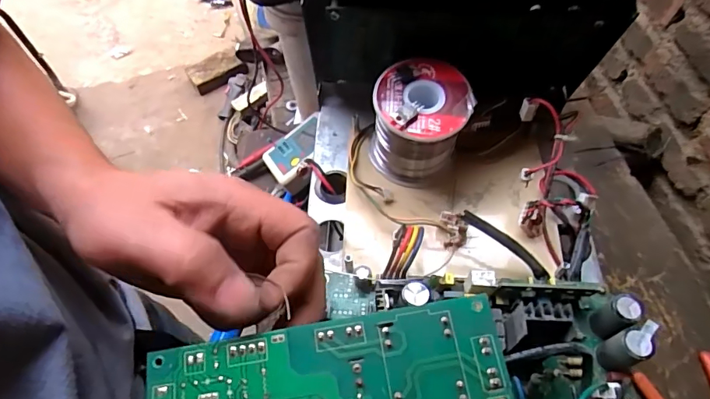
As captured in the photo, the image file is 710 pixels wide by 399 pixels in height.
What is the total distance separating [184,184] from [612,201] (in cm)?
45.4

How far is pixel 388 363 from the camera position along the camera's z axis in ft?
0.596

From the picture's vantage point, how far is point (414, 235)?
0.793ft

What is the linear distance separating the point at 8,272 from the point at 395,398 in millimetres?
206

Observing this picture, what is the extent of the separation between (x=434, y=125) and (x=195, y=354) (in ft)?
0.562

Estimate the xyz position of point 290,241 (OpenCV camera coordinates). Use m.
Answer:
(-0.029, 0.019, 0.206)

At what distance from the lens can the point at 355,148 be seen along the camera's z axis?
33.7 cm

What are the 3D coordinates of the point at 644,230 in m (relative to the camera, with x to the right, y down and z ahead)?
(0.297, 0.032, 0.473)

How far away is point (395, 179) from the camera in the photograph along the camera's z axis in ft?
1.047

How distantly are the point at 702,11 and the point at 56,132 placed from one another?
0.667 m

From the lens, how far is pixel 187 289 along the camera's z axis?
6.75 inches

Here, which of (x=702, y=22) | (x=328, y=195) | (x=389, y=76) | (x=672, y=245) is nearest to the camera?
(x=389, y=76)

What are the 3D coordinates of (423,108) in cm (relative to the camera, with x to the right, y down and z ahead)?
(4.0, -5.3, 26.8)

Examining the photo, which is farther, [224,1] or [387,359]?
[224,1]

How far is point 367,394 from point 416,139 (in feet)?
0.476

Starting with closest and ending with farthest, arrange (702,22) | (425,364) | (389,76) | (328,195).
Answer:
(425,364)
(389,76)
(328,195)
(702,22)

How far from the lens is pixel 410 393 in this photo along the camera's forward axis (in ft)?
0.582

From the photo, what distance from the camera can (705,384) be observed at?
1.333 ft

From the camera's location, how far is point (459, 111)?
10.57 inches

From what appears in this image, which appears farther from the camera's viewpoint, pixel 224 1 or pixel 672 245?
pixel 224 1

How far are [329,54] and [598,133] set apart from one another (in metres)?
0.376

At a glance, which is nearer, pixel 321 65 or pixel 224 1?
pixel 321 65

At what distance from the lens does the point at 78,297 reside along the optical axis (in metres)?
0.310
